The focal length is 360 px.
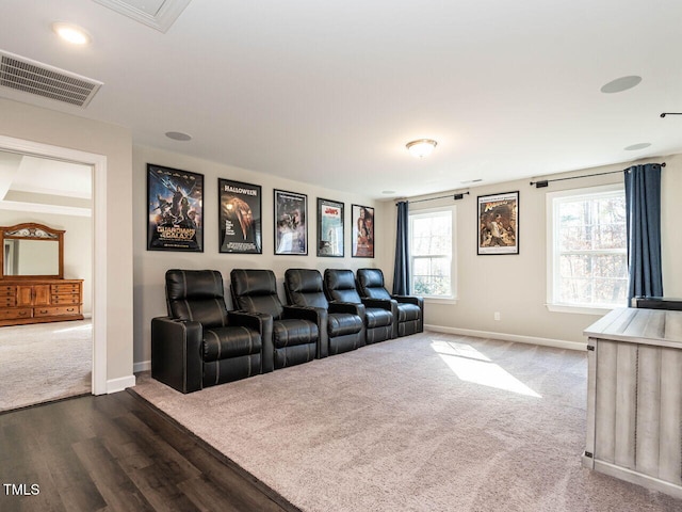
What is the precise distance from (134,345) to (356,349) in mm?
2614

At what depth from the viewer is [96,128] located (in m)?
3.20

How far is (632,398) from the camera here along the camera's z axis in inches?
74.6

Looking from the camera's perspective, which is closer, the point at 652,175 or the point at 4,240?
the point at 652,175

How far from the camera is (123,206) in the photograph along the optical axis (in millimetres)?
3316

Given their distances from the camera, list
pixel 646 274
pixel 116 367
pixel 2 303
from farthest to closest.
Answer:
1. pixel 2 303
2. pixel 646 274
3. pixel 116 367

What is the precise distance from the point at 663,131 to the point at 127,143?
5.16 metres

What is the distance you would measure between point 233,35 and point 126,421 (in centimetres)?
266

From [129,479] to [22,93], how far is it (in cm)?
283

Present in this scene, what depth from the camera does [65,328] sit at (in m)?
6.73

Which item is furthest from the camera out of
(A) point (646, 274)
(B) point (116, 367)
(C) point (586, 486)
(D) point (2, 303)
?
(D) point (2, 303)

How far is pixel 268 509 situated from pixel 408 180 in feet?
15.4

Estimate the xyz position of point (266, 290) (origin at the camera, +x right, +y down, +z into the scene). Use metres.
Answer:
(-0.95, 0.44, 4.59)

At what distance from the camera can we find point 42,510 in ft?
5.30

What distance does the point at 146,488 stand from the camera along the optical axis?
177 cm

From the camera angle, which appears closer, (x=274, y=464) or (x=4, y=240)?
(x=274, y=464)

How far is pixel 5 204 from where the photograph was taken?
717 cm

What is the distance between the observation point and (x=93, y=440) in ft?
7.50

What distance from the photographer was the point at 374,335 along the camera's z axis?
514cm

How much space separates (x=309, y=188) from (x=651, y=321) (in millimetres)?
4487

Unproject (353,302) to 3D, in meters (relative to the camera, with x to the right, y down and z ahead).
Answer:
(0.18, 0.70, 5.38)

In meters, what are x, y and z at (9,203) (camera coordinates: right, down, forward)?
(-6.68, -1.06, 7.20)

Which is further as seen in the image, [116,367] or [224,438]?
[116,367]
